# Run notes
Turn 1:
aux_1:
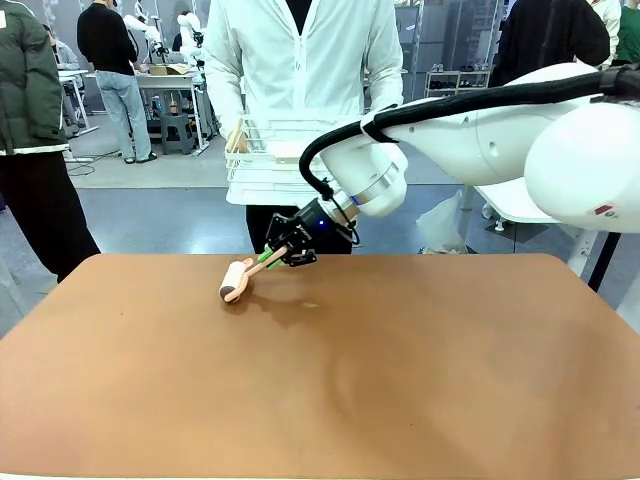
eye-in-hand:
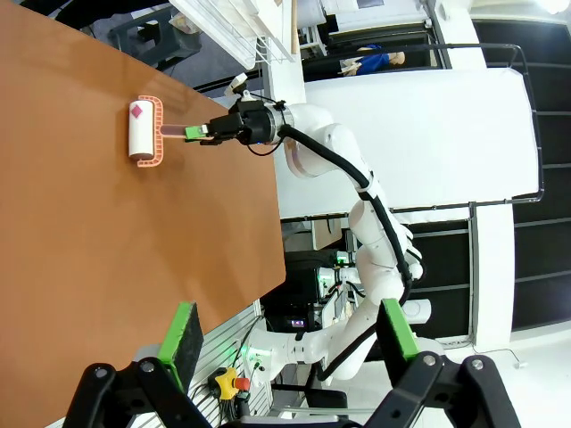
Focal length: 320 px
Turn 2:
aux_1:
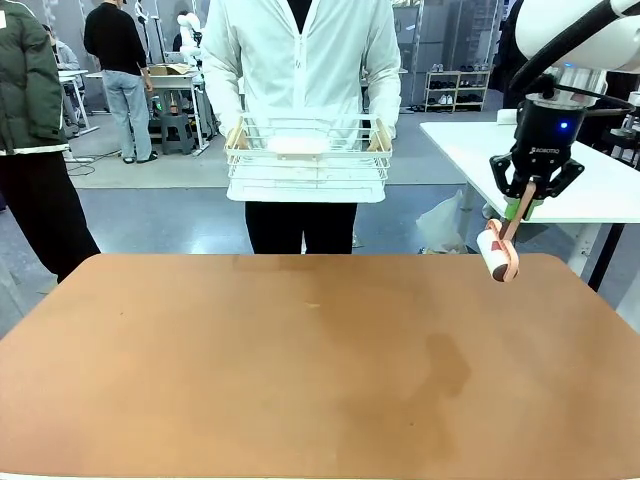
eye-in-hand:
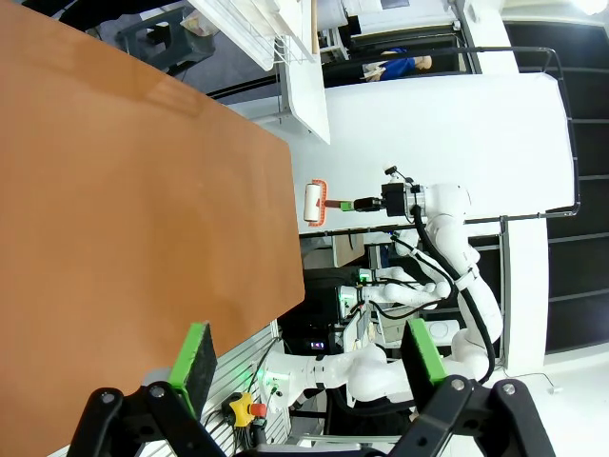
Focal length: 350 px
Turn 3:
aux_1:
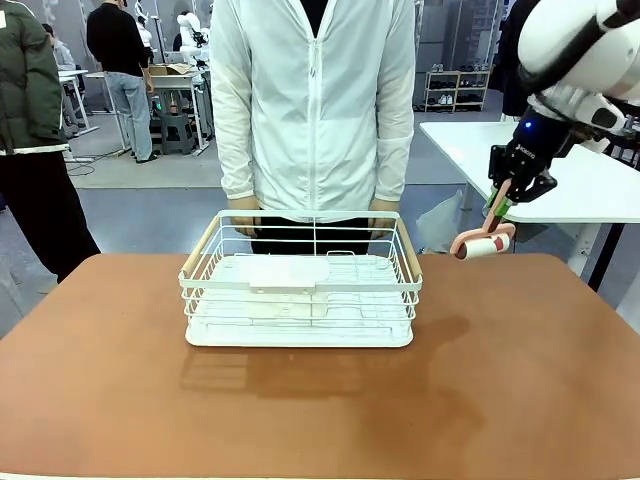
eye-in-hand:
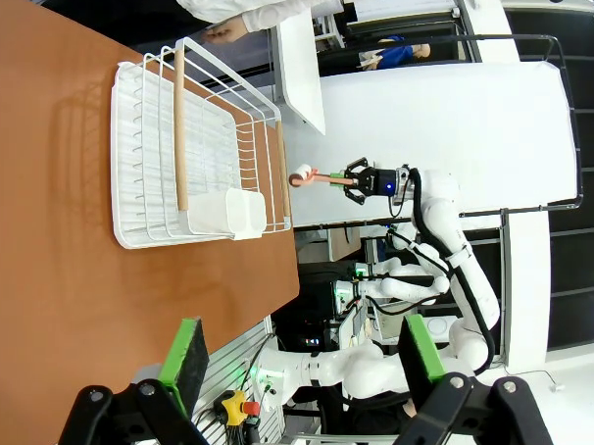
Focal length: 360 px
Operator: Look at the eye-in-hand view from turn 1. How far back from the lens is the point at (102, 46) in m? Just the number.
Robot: 0.44
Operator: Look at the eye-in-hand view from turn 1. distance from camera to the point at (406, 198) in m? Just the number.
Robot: 1.76
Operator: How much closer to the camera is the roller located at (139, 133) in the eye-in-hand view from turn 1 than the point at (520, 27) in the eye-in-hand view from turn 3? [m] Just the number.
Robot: 2.25
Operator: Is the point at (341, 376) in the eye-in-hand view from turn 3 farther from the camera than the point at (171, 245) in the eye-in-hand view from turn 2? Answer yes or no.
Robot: Yes.
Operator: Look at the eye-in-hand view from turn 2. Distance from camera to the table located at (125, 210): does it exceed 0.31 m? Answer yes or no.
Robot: Yes.
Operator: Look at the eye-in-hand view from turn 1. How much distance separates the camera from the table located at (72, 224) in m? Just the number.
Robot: 0.39
